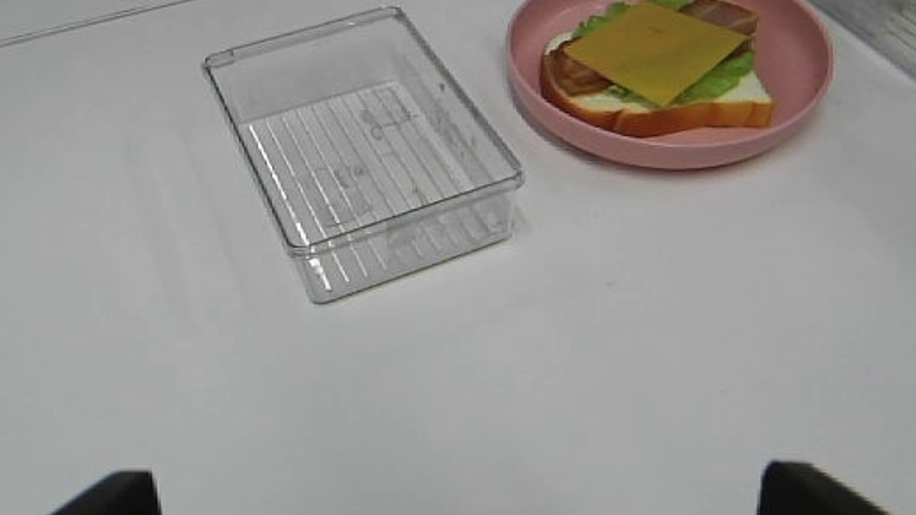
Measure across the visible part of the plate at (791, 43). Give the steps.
Real span ≈ 20.2 cm
Opposite edges: (508, 64), (832, 64)
Span in the image = 832 - 508 = 324 px
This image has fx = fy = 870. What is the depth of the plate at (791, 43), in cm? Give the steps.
Depth = focal length * real span / span in the image = 870 * 20.2 / 324 = 54.2 cm
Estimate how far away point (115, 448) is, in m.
0.416
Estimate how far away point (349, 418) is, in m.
0.423
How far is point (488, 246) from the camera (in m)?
0.497
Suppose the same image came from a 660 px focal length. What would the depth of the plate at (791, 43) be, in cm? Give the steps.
Depth = focal length * real span / span in the image = 660 * 20.2 / 324 = 41.1 cm
